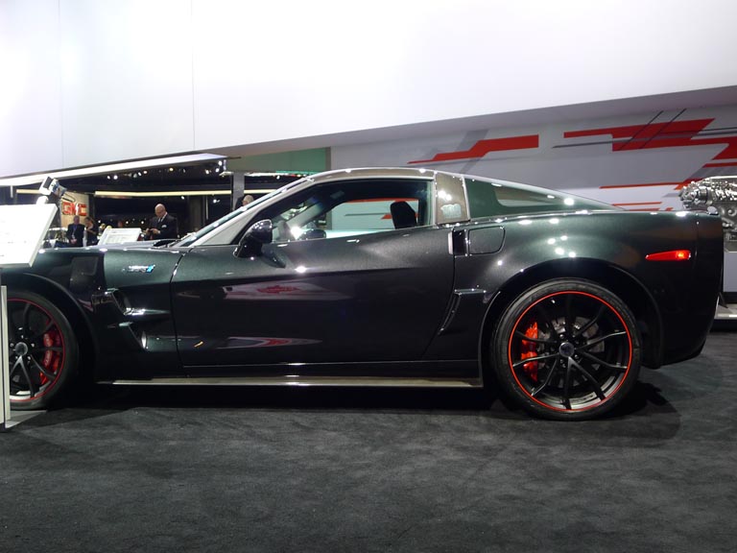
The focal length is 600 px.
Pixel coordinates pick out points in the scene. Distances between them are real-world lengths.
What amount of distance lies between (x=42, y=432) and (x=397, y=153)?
768 cm

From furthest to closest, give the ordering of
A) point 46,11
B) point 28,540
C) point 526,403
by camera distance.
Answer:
point 46,11
point 526,403
point 28,540

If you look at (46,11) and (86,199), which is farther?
(86,199)

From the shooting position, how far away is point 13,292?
9.24 ft

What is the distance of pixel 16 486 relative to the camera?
6.60 ft

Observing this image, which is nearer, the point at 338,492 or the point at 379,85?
the point at 338,492

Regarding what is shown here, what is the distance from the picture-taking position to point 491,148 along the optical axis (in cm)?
879

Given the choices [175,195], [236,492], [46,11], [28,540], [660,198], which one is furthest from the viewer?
[175,195]

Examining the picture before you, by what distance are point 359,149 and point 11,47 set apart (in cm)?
844

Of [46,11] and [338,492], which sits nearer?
[338,492]

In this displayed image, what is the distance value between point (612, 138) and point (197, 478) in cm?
747

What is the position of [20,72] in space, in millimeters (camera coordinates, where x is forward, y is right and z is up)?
(12339, -7522, 4415)

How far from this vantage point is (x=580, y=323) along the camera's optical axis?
2843 millimetres

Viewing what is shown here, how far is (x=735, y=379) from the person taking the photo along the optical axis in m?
3.61

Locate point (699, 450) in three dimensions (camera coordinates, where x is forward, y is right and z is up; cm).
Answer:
(245, 129, -68)

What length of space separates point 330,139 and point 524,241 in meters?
6.78

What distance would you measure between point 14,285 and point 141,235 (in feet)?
18.7

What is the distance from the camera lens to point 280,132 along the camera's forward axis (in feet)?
29.7

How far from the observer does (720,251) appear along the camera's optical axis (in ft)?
9.18

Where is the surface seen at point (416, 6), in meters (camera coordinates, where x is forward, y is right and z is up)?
(7.78, 0.62, 3.50)

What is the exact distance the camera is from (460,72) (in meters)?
7.60

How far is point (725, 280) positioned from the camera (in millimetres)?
7874

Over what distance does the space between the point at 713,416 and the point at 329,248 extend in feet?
6.41
